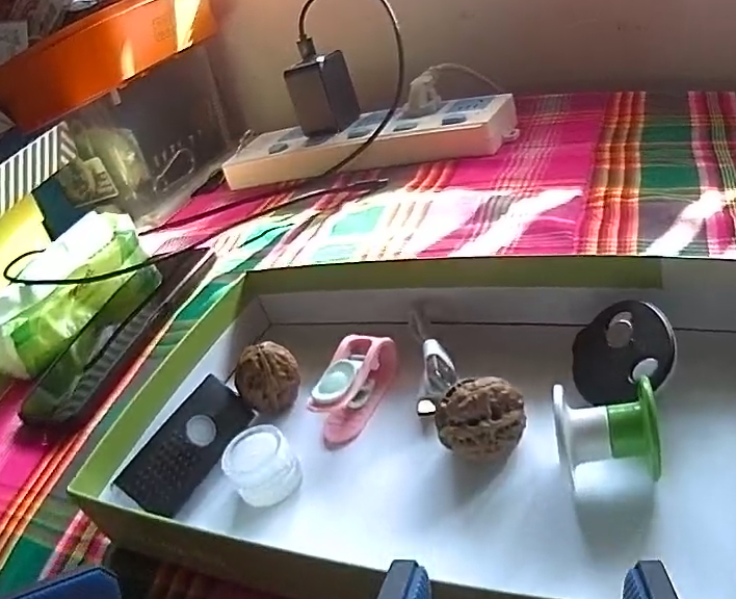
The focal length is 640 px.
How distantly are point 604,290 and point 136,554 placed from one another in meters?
0.218

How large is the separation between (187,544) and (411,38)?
21.26 inches

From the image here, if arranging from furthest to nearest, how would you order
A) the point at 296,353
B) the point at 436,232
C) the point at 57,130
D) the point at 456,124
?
the point at 57,130 → the point at 456,124 → the point at 436,232 → the point at 296,353

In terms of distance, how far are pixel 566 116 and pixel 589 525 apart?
0.390 metres

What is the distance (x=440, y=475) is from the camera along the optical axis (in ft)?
0.709

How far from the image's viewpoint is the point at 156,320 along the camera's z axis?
1.268ft

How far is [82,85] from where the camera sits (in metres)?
0.542

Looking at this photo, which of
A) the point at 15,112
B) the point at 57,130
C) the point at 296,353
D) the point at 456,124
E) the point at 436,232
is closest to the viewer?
the point at 296,353

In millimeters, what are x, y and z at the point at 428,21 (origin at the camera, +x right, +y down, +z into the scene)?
(46, -275, 588)

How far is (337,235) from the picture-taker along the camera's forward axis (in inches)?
16.21

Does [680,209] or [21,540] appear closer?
[21,540]

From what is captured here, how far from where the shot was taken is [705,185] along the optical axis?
33.5 cm

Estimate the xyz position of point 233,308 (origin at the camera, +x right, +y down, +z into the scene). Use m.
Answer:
(-0.068, 0.003, 0.317)

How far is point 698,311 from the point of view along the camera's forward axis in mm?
225

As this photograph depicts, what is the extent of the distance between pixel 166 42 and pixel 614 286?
20.92 inches

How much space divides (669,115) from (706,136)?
0.173 ft

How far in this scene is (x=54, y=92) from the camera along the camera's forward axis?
54.9cm

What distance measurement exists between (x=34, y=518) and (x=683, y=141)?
0.459m

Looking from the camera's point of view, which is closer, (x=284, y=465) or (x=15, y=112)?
(x=284, y=465)

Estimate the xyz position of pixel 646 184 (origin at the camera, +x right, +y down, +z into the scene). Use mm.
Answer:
(162, -74, 355)

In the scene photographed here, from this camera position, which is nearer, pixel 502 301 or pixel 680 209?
pixel 502 301

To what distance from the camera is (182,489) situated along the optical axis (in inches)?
9.37

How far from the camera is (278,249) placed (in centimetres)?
42.8
